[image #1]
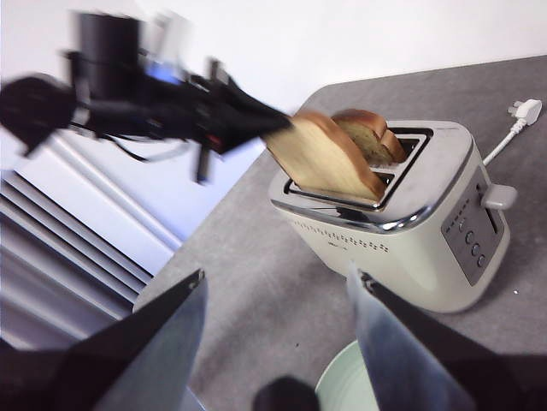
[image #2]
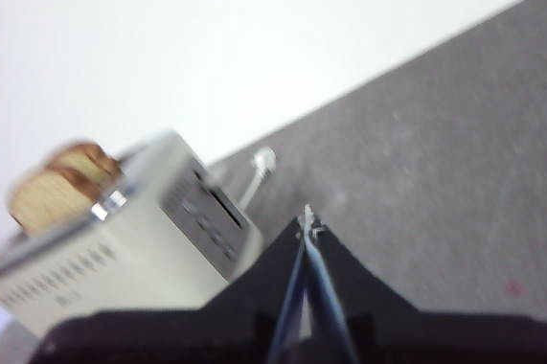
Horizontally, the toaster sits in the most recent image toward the left.
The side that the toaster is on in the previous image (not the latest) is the right.
